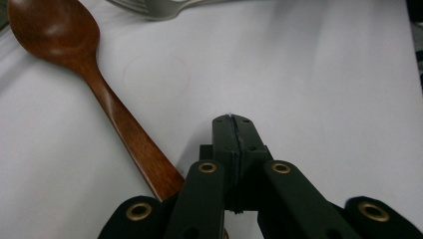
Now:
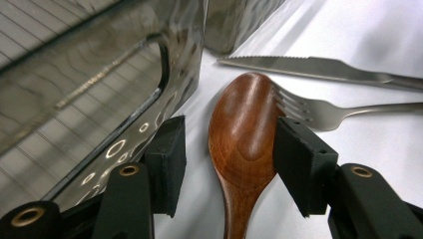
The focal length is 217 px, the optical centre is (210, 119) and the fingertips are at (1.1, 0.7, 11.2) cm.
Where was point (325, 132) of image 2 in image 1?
[167, 21]
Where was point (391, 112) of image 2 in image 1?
[226, 0]
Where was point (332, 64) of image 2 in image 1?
out of view
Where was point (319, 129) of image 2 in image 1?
[159, 18]
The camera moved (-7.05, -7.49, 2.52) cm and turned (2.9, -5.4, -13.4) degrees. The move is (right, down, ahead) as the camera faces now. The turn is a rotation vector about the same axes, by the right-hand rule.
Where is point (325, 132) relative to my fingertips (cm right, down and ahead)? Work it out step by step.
Same point in image 1: (167, 21)
Lens distortion: small
With the camera's turn undone = (167, 21) rotated by (-2.9, 5.4, 13.4) degrees = (210, 30)
Disparity in x = 210 − 325 = -115 px
Pixels from centre = 210 − 210 = 0 px
Depth = (focal length × move right − pixels from centre × move ahead) ÷ disparity = (217 × (-7.05) − 0 × 2.52) ÷ (-115) = (-1529.85 − 0) ÷ (-115) = -1529.85 ÷ (-115) = 13.3 cm
Right of the camera = (x − centre x) × depth ÷ focal length = (325 − 210) × 13.3 ÷ 217 = 7.0 cm
Down from the camera = (y − centre y) × depth ÷ focal length = (132 − 119) × 13.3 ÷ 217 = 0.8 cm
Offset = (right, down, depth) − fingertips = (7.0, 0.8, 13.3) − (1.1, 0.7, 11.2) = (5.9, 0.1, 2.1) cm
Between the fingers? no
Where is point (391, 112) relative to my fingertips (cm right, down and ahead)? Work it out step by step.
Same point in image 1: (226, 0)
Lens distortion: small
With the camera's turn undone = (226, 0) rotated by (-2.9, 5.4, 13.4) degrees = (272, 21)
Disparity in x = 272 − 391 = -119 px
Pixels from centre = 272 − 210 = 62 px
Depth = (focal length × move right − pixels from centre × move ahead) ÷ disparity = (217 × (-7.05) − 62 × 2.52) ÷ (-119) = (-1529.85 − 156.24) ÷ (-119) = -1686.09 ÷ (-119) = 14.2 cm
Right of the camera ≈ 12.0 cm
Down from the camera ≈ -0.5 cm
Offset = (right, down, depth) − fingertips = (12.0, -0.5, 14.2) − (1.1, 0.7, 11.2) = (10.9, -1.2, 3.0) cm
Between the fingers? no
